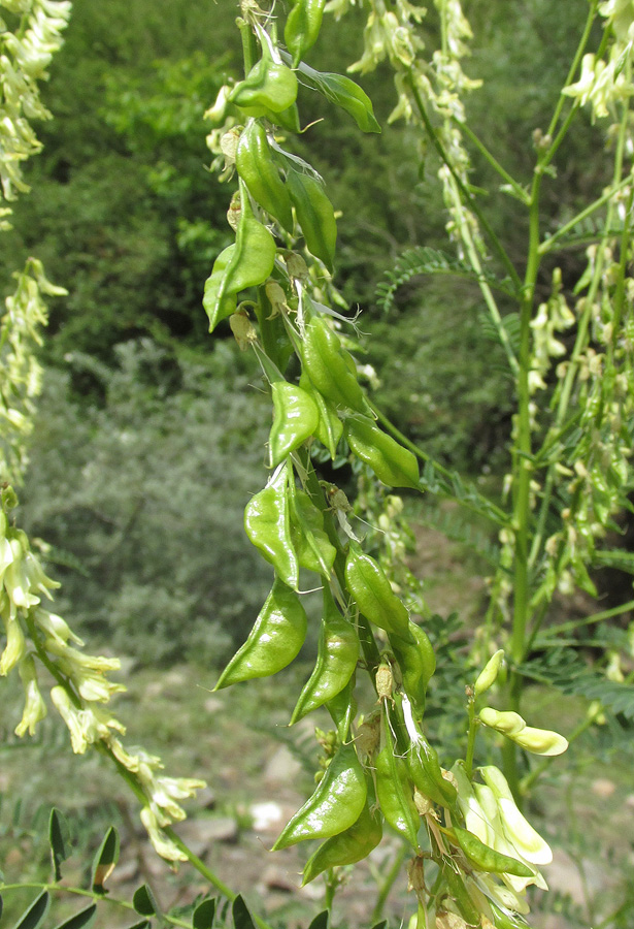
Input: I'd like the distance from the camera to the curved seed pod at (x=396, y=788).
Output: around 13.7 cm
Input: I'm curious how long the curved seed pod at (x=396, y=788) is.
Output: around 2.1 cm
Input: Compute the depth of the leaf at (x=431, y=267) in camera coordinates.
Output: around 27.2 cm
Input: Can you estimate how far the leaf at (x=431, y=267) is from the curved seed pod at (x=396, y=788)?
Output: around 16.8 cm
